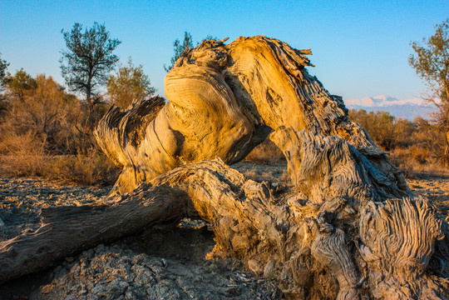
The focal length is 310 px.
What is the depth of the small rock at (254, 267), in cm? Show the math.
Endpoints: (247, 260), (261, 271)
Real size ≈ 17.0 cm
Size in pixels = √((261 − 247)² + (271 − 260)²) = 18 px
Distance = focal length × real size ÷ size in pixels = 310 × 17.0 ÷ 18 = 292.8 cm
